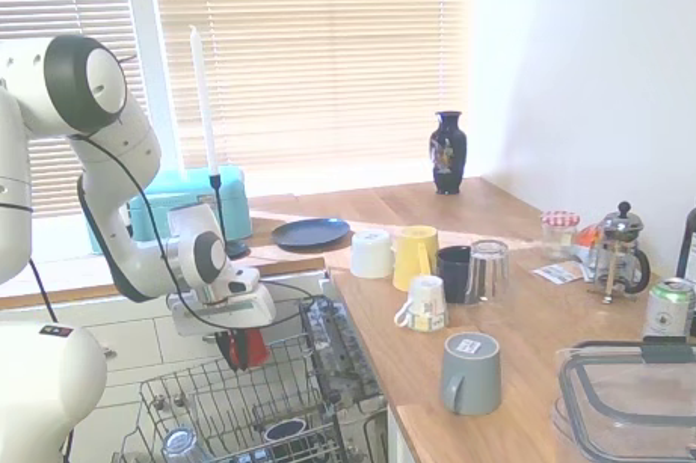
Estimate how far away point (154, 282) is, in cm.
96.5
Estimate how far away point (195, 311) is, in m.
1.14
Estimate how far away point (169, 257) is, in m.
0.96
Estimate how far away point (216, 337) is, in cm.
115.9
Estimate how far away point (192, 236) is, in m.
0.98
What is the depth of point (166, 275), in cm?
96.3
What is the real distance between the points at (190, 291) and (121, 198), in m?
0.29
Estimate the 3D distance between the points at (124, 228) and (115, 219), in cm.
2.6
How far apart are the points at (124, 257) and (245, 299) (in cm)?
24.8
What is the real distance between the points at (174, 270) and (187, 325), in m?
0.21
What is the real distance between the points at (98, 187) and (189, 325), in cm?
38.1
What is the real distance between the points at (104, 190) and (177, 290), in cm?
22.0
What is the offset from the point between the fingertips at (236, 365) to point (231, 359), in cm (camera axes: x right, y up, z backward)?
-0.6, 1.4, 1.5
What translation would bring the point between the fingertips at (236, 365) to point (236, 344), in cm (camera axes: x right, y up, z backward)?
0.6, 4.6, 3.0
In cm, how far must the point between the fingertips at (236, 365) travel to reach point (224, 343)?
6.2
